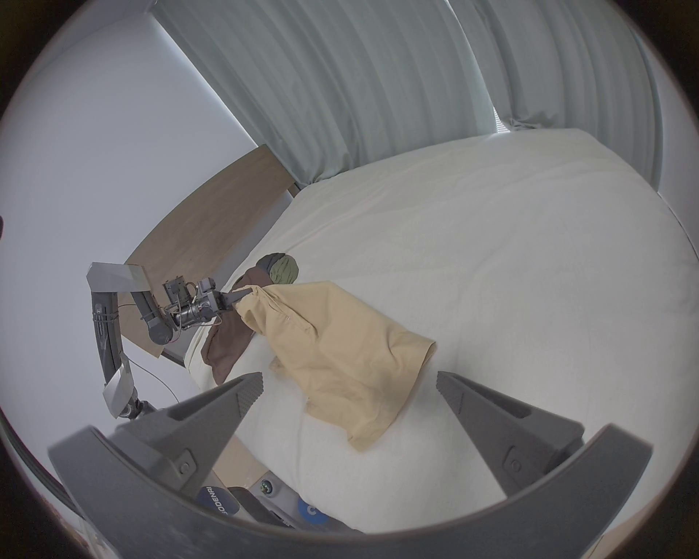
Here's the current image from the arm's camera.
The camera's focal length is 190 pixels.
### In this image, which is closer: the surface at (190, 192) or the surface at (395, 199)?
The surface at (395, 199).

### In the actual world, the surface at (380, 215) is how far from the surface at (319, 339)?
Roughly 46.2 centimeters.

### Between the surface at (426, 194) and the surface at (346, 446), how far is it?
Roughly 70.2 centimeters.

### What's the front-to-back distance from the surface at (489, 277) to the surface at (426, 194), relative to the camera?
Roughly 27.2 centimeters.

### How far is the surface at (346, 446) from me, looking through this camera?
Roughly 24.4 centimeters.

